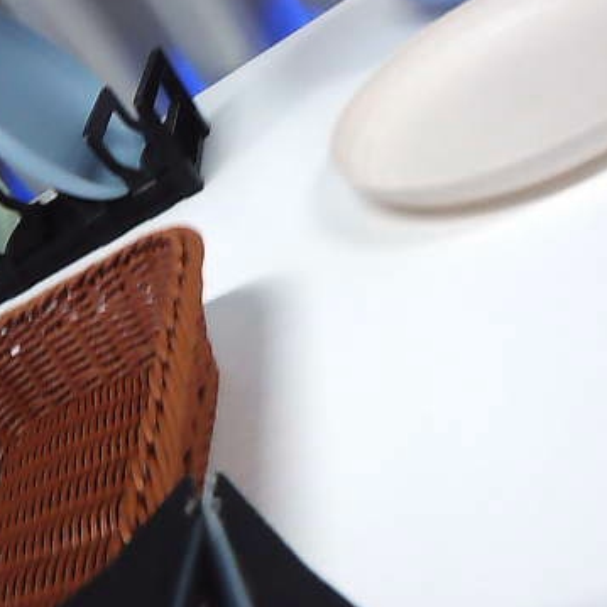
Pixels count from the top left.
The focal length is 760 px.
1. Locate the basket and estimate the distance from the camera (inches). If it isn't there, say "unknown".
(22,470), 15.6 in
